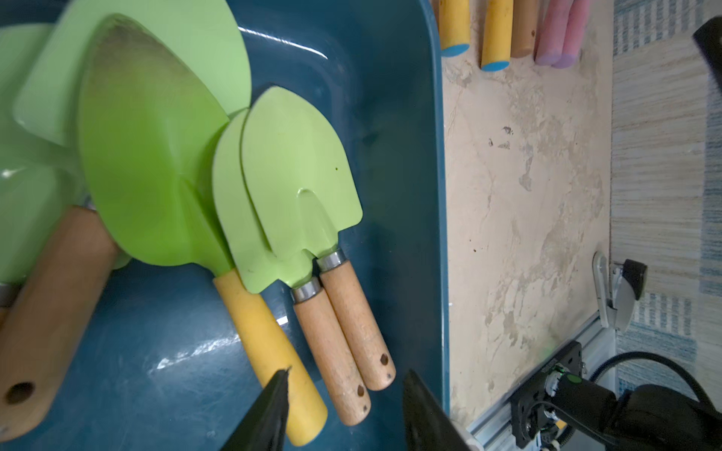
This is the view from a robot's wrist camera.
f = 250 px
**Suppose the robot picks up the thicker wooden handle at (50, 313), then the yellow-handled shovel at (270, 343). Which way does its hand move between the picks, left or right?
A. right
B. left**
A

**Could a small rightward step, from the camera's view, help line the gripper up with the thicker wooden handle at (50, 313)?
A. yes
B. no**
B

